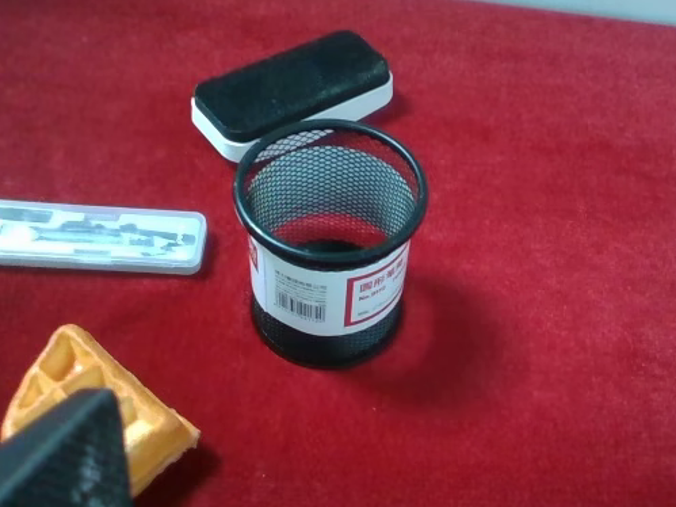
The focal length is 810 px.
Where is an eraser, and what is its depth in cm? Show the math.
Position in the image: (331, 76)
Opposite edges: (199, 131), (386, 60)
Apparent span = √((386 - 199)² + (131 - 60)²) = 200 px
Actual span ≈ 12.9 cm
Depth = focal length × actual span / apparent span = 810 × 12.9 / 200 = 52.2 cm
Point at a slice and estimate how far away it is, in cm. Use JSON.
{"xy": [72, 363], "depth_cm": 37.6}
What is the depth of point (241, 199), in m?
0.362
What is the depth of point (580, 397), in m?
0.421
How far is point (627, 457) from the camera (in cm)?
40.1
